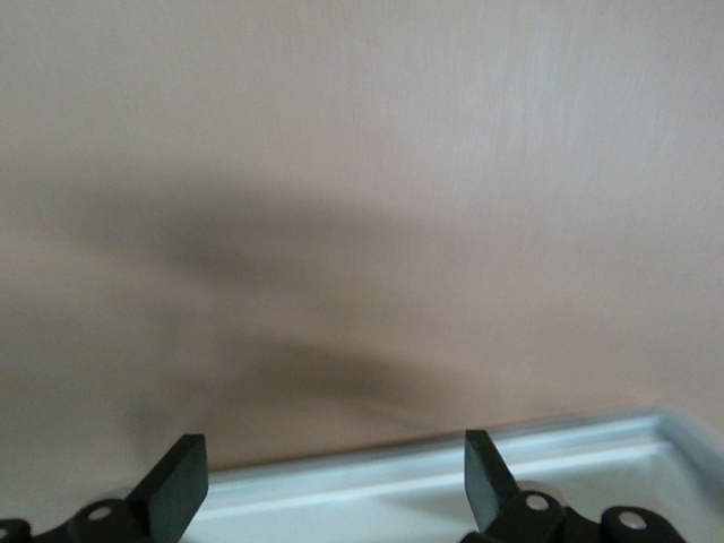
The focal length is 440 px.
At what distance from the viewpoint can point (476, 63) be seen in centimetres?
18.0

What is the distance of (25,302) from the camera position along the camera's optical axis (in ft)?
0.703

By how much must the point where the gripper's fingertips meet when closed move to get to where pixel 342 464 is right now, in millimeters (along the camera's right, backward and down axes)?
(-2, -58, 34)

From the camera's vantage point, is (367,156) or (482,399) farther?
(482,399)

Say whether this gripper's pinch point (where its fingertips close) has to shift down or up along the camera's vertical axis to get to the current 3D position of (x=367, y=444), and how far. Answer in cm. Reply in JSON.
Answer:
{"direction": "down", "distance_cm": 2.6}

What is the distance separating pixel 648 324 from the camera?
0.208 m

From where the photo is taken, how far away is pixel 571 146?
18.8cm

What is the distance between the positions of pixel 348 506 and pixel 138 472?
12.0 centimetres

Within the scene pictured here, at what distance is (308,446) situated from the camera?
9.11 inches

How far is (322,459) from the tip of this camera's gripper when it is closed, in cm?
7.5

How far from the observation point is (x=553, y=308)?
207 millimetres

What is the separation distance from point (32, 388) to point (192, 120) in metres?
0.165

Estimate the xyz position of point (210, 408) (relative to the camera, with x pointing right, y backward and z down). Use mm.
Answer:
(-80, -227, 69)

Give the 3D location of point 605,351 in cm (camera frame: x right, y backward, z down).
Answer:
(11.7, -21.2, 3.6)

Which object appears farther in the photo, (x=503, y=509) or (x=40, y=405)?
(x=40, y=405)

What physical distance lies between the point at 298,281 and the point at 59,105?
129 millimetres

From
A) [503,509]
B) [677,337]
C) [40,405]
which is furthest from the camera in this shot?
[40,405]

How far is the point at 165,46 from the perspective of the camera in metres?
0.182

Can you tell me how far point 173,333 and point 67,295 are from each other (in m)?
0.054

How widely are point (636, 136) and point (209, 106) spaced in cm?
18.3

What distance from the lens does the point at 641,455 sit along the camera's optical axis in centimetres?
20.1

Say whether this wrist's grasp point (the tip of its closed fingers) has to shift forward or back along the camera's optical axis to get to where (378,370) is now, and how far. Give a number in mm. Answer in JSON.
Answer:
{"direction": "forward", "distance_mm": 54}

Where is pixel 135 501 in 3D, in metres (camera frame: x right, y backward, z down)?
(-0.059, -0.112, 0.058)

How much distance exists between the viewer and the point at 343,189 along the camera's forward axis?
0.641 ft

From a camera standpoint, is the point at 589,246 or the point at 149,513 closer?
the point at 149,513

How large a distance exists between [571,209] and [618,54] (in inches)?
2.53

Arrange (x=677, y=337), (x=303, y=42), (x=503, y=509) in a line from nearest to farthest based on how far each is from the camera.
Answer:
(x=503, y=509), (x=303, y=42), (x=677, y=337)
